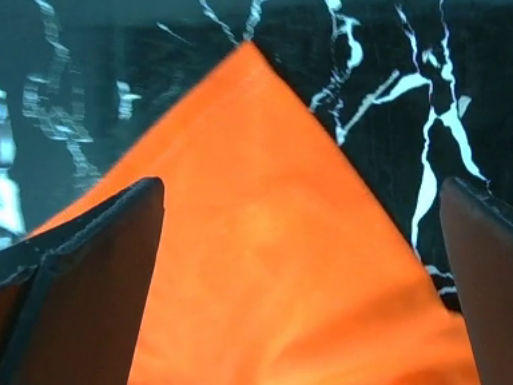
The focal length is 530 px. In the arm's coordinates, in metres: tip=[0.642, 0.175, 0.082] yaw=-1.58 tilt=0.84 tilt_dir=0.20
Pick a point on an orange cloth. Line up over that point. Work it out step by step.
Orange cloth: pixel (295, 318)
Spot straight below the gripper: (336, 161)
Offset right in the image ~ -0.017 m
Offset up in the image ~ -0.068 m
Image right, in the arm's axes = (cos(yaw), sin(yaw)) = (cos(-1.58), sin(-1.58)) = (-0.009, -1.000)
Image up, in the arm's axes = (-sin(yaw), cos(yaw)) = (1.000, -0.009)
Move = offset right * image right + offset up * image up = -0.017 * (-0.009, -1.000) + (-0.068) * (1.000, -0.009) = (-0.068, 0.018) m
Target = tip + move = (0.642, 0.175) + (-0.068, 0.018) = (0.574, 0.193) m
Distance to move = sqrt((-0.068)**2 + 0.018**2) = 0.070 m
Lined up before the move (within 0.02 m)? 0.070 >= 0.02, so no
